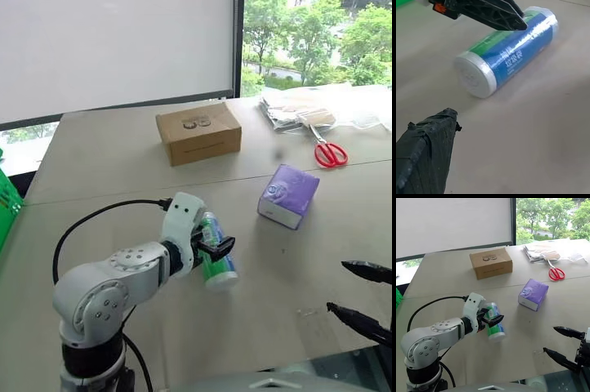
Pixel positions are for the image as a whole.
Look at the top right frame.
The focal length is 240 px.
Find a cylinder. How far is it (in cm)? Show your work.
Location: (502, 54)
Opposite edges: (494, 33), (523, 67)
Size in pixels = √((523 − 494)² + (67 − 33)²) = 45 px
Physical size ≈ 5.3 cm
Depth = focal length × physical size / size in pixels = 240 × 5.3 / 45 = 28.3 cm
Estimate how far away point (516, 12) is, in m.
0.253
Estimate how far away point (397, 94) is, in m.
0.322
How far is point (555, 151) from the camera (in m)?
0.214
